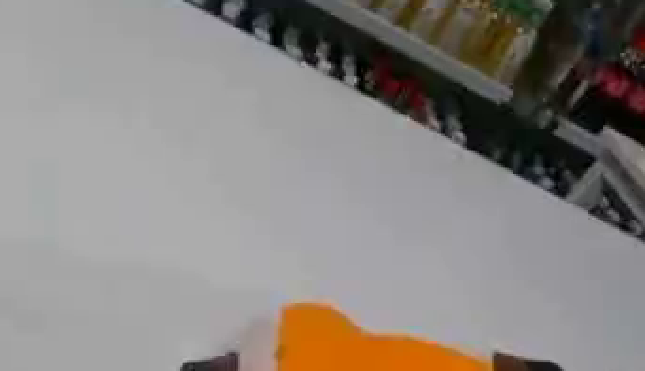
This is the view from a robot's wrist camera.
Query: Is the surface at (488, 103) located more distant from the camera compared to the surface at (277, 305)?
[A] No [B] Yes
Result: B
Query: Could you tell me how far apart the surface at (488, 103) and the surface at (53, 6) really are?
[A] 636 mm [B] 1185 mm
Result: B
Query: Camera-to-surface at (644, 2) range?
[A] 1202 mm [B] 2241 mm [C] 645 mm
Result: A
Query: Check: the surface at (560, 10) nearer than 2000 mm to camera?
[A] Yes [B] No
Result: A
